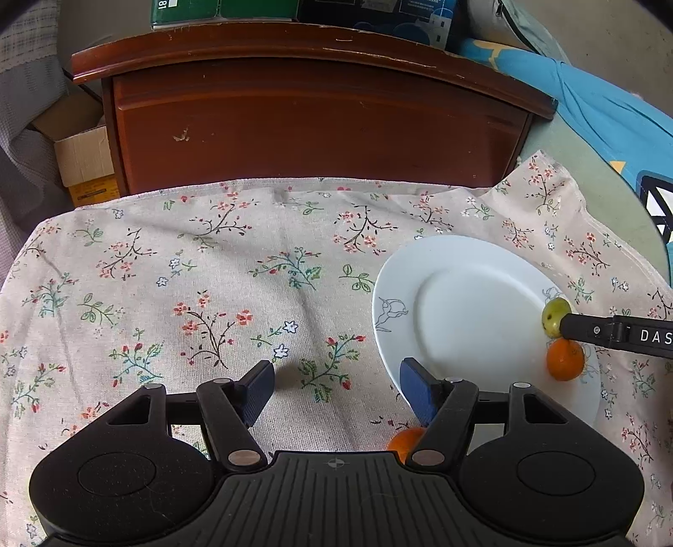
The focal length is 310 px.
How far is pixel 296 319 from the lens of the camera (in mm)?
195

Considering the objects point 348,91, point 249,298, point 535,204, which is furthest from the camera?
point 535,204

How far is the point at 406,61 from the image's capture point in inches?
8.07

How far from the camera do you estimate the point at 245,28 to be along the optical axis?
0.159 m

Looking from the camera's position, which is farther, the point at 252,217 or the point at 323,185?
the point at 323,185

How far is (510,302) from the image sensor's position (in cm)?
23.4

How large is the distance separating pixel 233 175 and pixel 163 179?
0.068 metres

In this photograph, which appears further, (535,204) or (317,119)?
(535,204)

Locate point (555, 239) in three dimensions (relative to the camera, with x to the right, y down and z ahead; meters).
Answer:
(0.256, -0.059, 0.299)

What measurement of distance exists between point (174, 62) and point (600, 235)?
0.401m

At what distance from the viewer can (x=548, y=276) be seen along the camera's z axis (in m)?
0.269

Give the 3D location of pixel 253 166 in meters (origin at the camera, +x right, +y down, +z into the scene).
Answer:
(-0.077, -0.114, 0.268)

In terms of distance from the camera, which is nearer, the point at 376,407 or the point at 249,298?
the point at 376,407

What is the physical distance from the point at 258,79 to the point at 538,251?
1.111 feet

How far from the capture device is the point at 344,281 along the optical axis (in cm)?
22.7

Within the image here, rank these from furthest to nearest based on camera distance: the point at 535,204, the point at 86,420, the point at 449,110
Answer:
the point at 535,204
the point at 449,110
the point at 86,420

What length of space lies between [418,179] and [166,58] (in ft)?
0.907

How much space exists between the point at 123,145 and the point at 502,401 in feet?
1.039

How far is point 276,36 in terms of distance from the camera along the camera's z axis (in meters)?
0.170

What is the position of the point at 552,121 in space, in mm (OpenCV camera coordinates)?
(264, -205, 273)

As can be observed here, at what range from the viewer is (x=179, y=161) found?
0.782 ft

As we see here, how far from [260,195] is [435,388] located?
0.227m

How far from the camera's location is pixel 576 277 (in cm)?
27.8
